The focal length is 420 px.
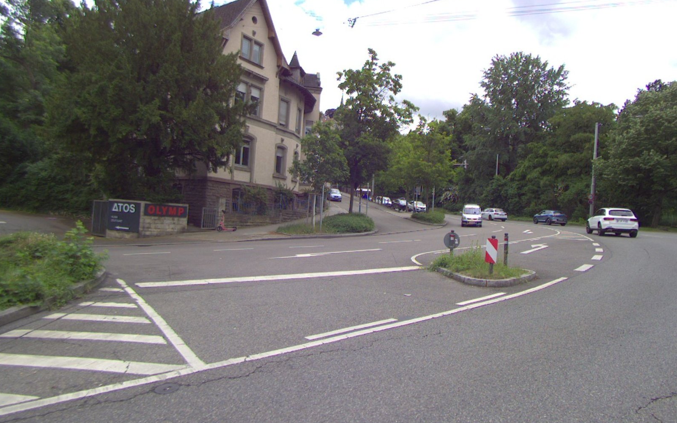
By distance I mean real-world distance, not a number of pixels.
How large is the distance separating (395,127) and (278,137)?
9.26 m

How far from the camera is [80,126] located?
21095 mm

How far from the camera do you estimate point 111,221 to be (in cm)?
2262

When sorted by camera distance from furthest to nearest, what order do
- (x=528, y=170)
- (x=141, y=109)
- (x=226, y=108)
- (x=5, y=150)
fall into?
(x=528, y=170) → (x=5, y=150) → (x=226, y=108) → (x=141, y=109)

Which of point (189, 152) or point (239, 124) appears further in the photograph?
point (189, 152)

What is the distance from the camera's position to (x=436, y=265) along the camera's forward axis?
10.2m

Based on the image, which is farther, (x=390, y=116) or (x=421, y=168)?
(x=421, y=168)

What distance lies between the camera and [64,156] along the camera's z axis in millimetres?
29102

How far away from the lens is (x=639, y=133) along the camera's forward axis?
39431mm

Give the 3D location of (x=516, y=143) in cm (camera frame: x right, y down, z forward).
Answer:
(2964, -1093, 6911)

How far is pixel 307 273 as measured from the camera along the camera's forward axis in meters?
9.40

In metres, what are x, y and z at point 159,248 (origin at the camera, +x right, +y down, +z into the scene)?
(-6.26, 1.25, 14.57)

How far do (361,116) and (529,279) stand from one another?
22514mm

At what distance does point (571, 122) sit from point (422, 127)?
28570 millimetres

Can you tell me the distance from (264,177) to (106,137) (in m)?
11.8

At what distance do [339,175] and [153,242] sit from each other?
11.8m

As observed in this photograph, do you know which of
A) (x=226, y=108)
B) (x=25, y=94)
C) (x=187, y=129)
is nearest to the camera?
(x=187, y=129)

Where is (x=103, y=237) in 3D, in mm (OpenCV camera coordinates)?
(-10874, 1179, 19238)

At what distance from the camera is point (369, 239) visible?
18.4m

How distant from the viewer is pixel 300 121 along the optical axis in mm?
35650

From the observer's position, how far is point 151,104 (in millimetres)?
18617

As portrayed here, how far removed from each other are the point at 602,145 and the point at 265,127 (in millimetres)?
39364
